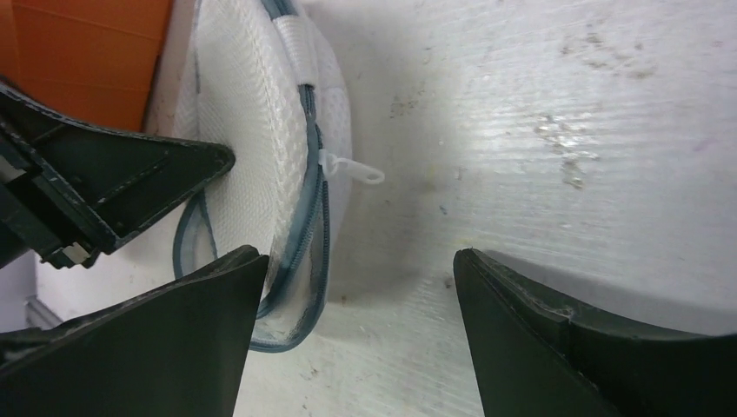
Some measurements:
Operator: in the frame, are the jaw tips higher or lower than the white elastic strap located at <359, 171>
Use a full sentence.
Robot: In the frame, the jaw tips appear lower than the white elastic strap located at <359, 171>.
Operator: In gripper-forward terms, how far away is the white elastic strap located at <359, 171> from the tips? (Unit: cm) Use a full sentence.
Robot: Ignoring sideways offset, the white elastic strap located at <359, 171> is ahead of the fingertips along the gripper's axis by 4.6 cm.
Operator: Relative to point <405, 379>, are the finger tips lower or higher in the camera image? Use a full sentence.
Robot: In the camera image, the finger tips appear higher than point <405, 379>.
